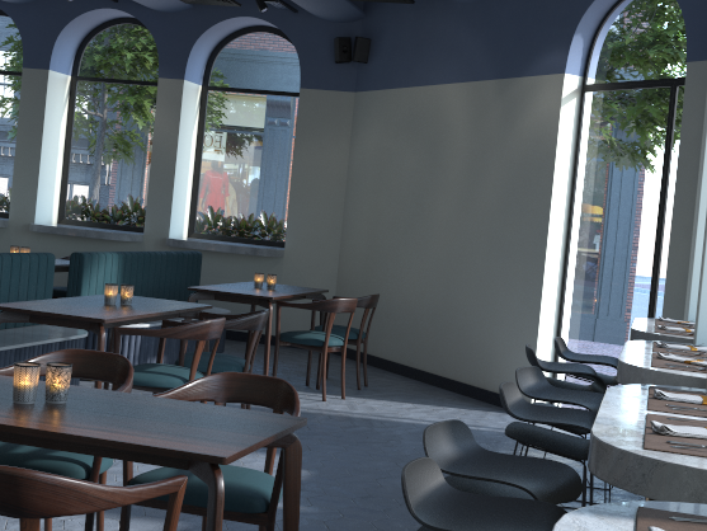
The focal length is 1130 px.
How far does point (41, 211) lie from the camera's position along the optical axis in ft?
41.4

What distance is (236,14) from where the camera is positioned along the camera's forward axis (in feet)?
38.8

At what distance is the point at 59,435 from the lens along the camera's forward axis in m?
3.12

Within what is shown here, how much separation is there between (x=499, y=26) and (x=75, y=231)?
5195 mm

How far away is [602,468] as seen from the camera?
2.34m

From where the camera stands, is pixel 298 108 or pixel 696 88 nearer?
pixel 696 88

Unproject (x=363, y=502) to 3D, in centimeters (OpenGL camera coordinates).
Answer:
(5, -118, -567)

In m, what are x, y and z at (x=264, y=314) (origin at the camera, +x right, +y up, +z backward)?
(-0.53, -0.29, -6.85)

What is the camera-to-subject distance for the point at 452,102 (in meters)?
9.95

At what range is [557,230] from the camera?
8733mm

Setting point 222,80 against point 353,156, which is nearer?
point 353,156

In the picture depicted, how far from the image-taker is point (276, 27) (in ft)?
39.8

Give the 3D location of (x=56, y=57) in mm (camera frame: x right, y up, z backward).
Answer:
(-3261, 2287, -12523)

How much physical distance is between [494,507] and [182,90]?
387 inches

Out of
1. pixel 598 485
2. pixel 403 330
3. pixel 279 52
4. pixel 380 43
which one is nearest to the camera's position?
pixel 598 485

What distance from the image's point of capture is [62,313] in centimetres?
608

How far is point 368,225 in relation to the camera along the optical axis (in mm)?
11101

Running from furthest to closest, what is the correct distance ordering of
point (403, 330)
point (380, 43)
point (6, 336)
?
point (380, 43) → point (403, 330) → point (6, 336)

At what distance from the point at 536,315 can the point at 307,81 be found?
4.14 metres

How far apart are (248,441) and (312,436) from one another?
4029 mm

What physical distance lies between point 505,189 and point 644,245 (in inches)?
59.0

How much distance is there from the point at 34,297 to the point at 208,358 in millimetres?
1703

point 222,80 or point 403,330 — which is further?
point 222,80
